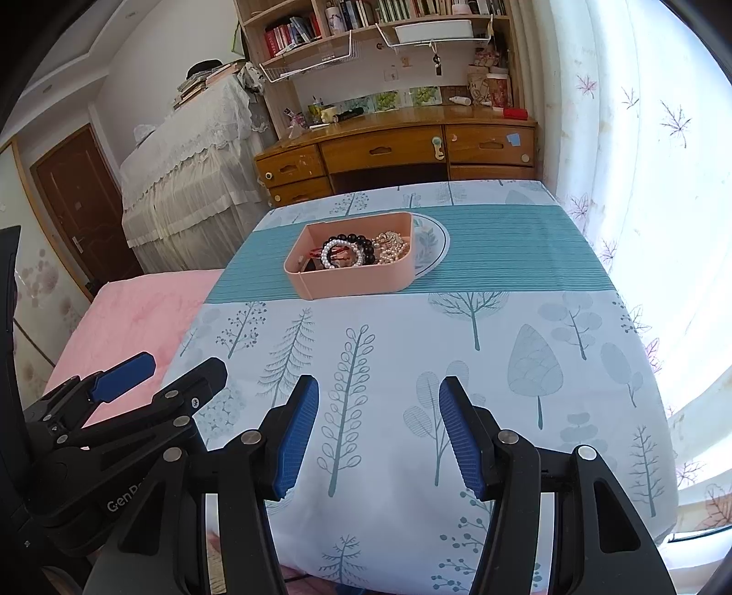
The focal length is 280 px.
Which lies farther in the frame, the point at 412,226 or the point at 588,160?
the point at 588,160

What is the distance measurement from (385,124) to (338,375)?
97.3 centimetres

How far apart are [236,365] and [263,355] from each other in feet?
0.145

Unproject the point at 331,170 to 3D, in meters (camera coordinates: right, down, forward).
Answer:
(-0.197, -0.613, 1.059)

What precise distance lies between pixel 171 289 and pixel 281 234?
23.80 inches

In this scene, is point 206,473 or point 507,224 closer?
point 206,473

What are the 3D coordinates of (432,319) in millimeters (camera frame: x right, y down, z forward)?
(61, 5, 317)

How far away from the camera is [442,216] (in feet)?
1.523

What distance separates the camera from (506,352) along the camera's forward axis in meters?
0.266

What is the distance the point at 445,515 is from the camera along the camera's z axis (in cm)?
17.9

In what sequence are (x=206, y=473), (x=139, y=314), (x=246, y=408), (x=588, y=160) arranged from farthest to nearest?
(x=139, y=314) > (x=588, y=160) > (x=246, y=408) > (x=206, y=473)

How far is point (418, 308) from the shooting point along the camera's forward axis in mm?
334

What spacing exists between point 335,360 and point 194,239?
1.573 meters

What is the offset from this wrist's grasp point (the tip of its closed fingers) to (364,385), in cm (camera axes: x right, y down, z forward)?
(-1.5, 3.5, 15.0)

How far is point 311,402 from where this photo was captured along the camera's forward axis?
10.9cm

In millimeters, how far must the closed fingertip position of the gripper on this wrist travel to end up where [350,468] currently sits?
140

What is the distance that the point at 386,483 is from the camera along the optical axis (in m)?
0.209

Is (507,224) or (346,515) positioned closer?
(346,515)

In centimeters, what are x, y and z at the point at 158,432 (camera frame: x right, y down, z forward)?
(-7.7, 4.1, 6.9)

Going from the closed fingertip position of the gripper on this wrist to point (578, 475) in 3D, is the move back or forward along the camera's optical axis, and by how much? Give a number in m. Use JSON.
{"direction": "back", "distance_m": 0.077}

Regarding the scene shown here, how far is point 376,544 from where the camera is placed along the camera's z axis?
172mm

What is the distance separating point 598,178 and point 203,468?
713 mm

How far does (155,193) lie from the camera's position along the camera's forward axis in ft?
4.067

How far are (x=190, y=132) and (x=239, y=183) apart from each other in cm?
52.3

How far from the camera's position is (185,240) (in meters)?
1.381

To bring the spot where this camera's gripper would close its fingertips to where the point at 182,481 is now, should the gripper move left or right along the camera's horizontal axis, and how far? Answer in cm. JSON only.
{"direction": "left", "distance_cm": 5.3}

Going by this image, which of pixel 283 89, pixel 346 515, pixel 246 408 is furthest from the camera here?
pixel 283 89
